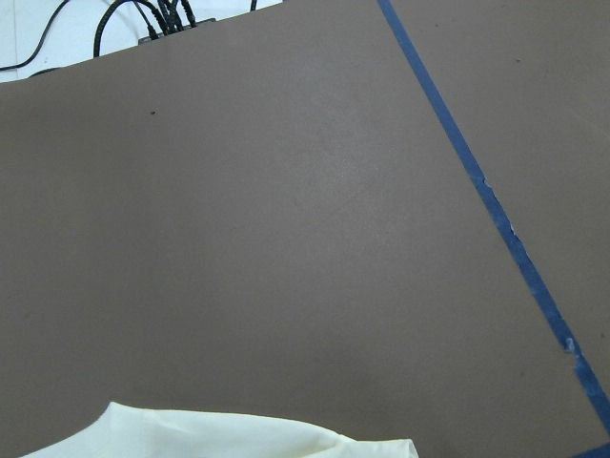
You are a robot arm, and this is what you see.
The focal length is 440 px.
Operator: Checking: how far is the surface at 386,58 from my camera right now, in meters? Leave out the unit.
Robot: 0.365
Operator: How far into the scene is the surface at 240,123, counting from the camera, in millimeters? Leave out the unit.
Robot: 350
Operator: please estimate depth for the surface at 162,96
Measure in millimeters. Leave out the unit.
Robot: 366
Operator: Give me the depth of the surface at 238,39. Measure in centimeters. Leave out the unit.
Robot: 38.6
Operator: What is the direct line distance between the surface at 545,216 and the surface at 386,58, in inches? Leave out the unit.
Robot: 6.9
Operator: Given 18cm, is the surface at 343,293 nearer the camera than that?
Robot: No.
